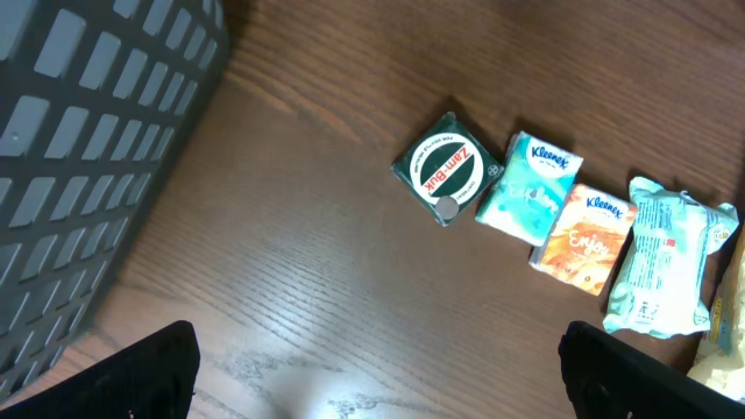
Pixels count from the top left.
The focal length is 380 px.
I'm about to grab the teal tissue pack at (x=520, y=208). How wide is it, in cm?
5.0 centimetres.
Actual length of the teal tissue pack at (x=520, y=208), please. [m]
0.072 metres.
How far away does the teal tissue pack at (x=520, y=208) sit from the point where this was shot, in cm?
28.0 centimetres.
